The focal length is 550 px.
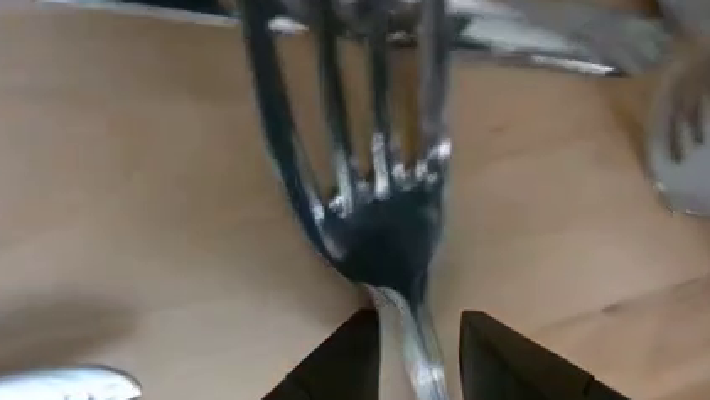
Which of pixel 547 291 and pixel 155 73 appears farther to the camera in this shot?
pixel 547 291

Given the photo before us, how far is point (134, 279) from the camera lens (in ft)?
0.297

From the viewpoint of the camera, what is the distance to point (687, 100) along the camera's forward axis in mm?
103

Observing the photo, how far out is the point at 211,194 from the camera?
0.086 metres

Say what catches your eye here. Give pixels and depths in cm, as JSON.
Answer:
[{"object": "silver fork", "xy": [385, 238], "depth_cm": 9.4}, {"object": "knife", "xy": [518, 22], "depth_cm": 8.5}]

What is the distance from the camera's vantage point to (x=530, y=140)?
0.319ft

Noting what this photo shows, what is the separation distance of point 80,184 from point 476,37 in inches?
2.47

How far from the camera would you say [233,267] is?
0.308 ft

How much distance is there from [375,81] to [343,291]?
0.131 feet

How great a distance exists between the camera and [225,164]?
83 millimetres

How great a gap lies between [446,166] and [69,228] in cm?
6.1

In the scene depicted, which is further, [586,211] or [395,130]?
[586,211]

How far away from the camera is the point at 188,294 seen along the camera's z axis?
95 millimetres

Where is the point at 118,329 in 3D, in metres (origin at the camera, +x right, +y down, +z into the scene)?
(-0.042, 0.023, 0.095)

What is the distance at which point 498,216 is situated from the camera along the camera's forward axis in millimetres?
104

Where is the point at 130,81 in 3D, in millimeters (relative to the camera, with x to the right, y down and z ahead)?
(-30, -16, 74)

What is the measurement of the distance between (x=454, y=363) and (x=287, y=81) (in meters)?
0.075

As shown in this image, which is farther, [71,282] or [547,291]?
[547,291]
